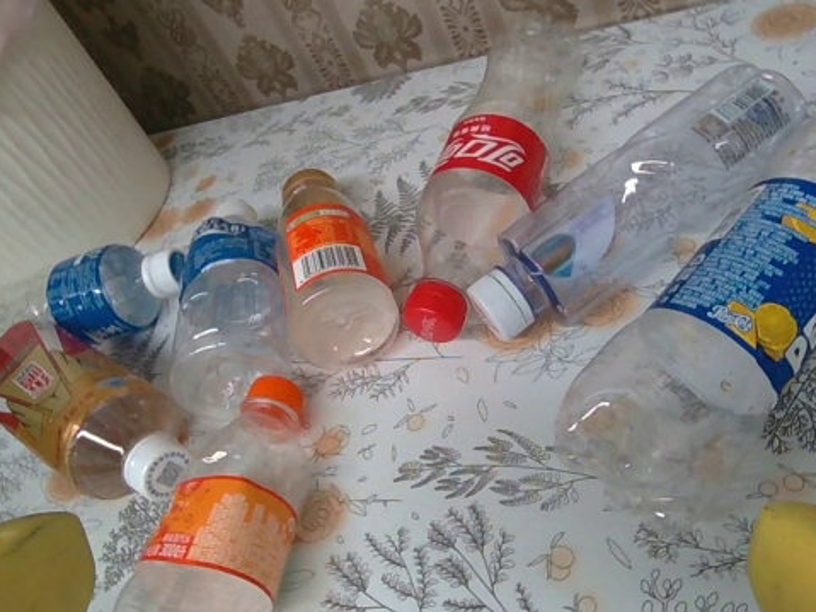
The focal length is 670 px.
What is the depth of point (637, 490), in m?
0.228
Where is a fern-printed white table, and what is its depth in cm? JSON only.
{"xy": [544, 510], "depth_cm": 27.6}
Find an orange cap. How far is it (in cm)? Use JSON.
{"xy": [275, 403], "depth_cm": 34.2}
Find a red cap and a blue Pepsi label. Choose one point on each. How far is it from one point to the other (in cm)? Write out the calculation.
Red cap: pixel (436, 311), depth ≈ 31.9 cm
Blue Pepsi label: pixel (757, 306), depth ≈ 23.3 cm
Offset in the image plane ≈ 11.0 cm
Depth offset = 31.9 − 23.3 = 8.6 cm
Straight-line distance = √(offset in the image plane² + depth offset²) = √(11.0² + 8.6²) = 14.0 cm
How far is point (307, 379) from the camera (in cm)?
38.2
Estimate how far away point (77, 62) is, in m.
0.532
